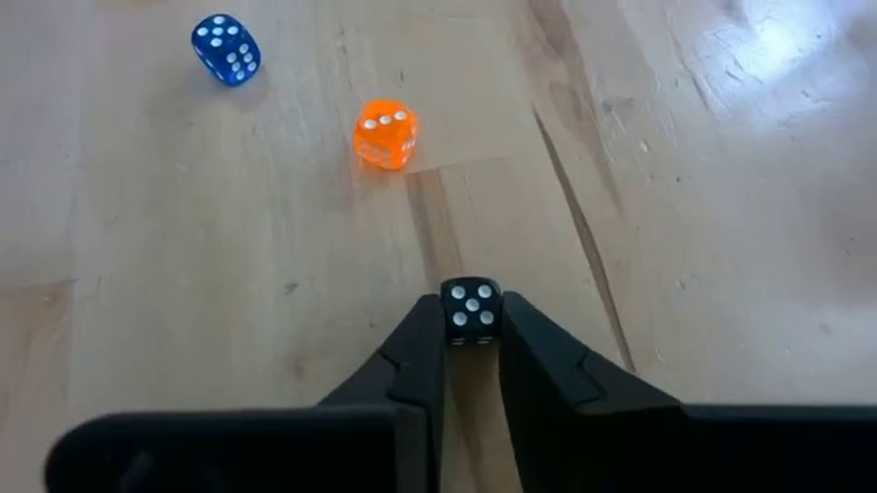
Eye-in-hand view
Cutting a strip off one side of this photo to lose the orange die at [385, 136] but keep the blue die at [224, 43], which side should I cut, right or left?

right

Which way would a fan aimed from the blue die at [224, 43] at the black die at [470, 293] push the air, right or left as seen by the camera?

right

